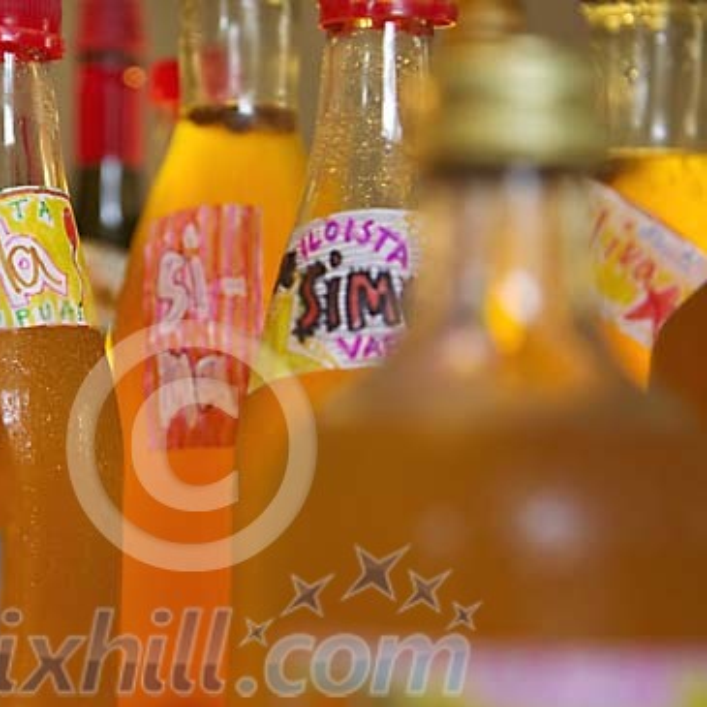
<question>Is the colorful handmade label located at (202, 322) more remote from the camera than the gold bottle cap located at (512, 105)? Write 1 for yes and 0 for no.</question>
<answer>1</answer>
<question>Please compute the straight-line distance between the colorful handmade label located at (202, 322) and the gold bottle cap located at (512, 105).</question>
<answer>About 20.6 cm.</answer>
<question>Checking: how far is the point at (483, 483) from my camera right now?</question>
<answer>About 50.9 cm.</answer>
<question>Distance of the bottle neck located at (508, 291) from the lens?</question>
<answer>About 52.1 cm.</answer>
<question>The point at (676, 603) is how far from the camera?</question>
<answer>About 51.9 cm.</answer>
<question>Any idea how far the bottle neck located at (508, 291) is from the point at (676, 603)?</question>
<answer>About 6.6 cm.</answer>
